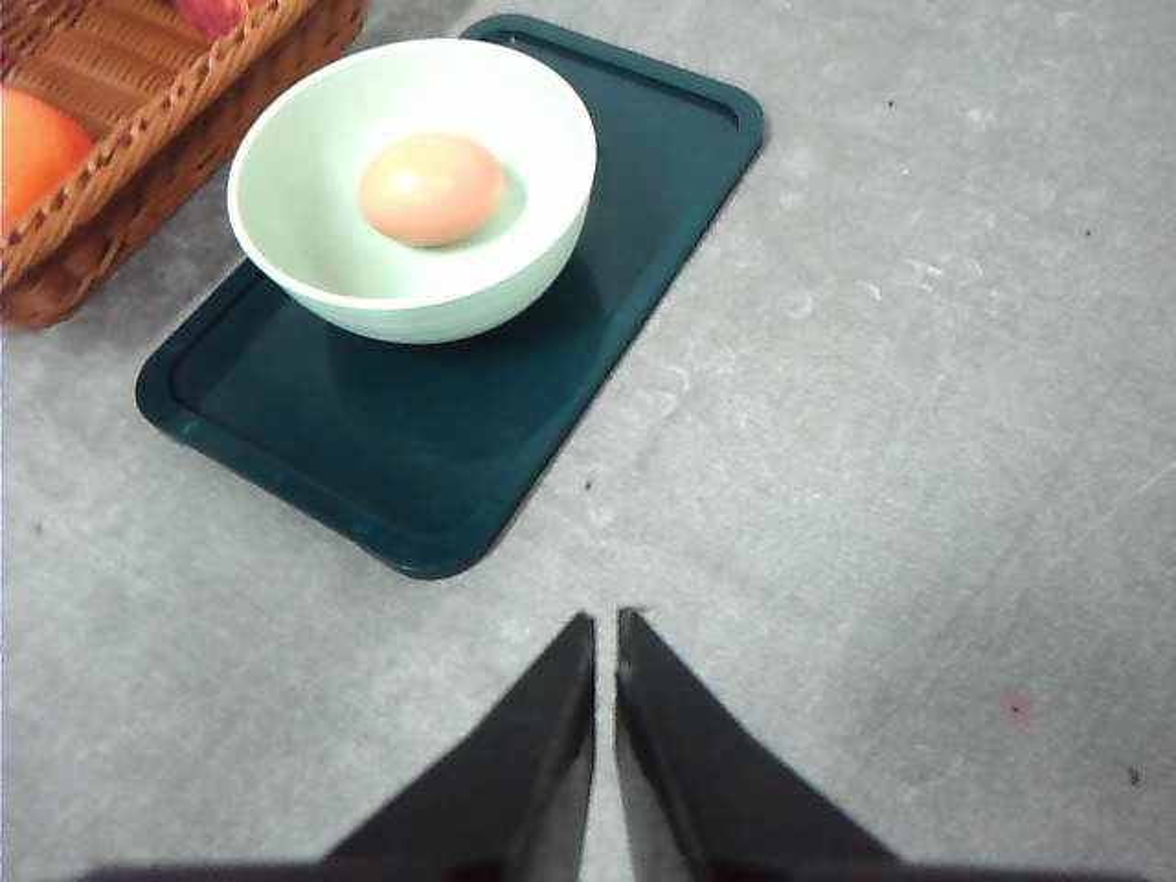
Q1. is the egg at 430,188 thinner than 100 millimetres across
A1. yes

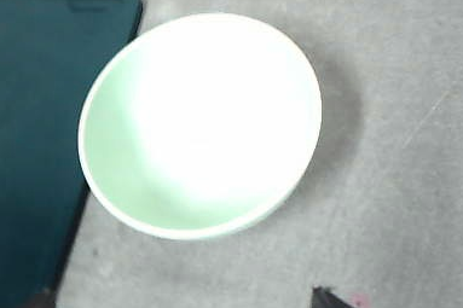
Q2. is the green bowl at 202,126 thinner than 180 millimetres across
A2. yes

